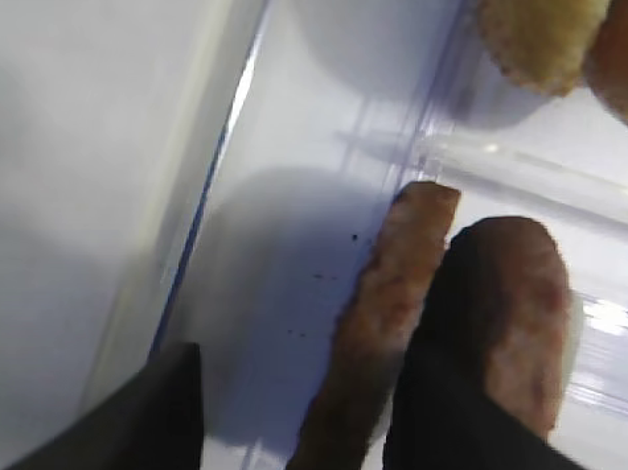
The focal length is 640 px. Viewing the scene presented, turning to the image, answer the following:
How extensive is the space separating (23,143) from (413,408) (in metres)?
0.154

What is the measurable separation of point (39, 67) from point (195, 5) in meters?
0.052

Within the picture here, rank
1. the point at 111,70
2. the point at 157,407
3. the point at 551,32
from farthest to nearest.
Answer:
the point at 111,70, the point at 551,32, the point at 157,407

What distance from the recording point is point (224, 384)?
212 mm

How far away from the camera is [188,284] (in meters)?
0.209

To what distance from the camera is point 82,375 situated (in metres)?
0.210

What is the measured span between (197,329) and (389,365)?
108 millimetres

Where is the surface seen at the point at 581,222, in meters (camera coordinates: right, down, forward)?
(0.085, -0.004, 0.207)

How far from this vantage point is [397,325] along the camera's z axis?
0.383ft

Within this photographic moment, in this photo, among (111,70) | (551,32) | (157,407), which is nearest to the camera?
(157,407)

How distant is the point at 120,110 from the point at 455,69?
0.105 metres

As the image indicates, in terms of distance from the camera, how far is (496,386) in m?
0.118

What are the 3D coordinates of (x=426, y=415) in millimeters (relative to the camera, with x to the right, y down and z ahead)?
(18, 29, 104)

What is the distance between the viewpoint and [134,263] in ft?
0.678

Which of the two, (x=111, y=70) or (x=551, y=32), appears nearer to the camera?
(x=551, y=32)

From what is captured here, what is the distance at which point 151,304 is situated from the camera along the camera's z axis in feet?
0.683

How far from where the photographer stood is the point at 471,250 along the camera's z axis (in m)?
0.144

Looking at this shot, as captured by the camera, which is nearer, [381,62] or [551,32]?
[551,32]

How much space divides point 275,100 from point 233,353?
3.25 inches

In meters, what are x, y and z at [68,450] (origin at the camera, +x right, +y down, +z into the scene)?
(-0.030, 0.026, 0.078)

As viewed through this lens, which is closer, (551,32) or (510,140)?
(551,32)

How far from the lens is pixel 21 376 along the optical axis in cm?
21.0

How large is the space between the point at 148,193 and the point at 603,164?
0.472 feet
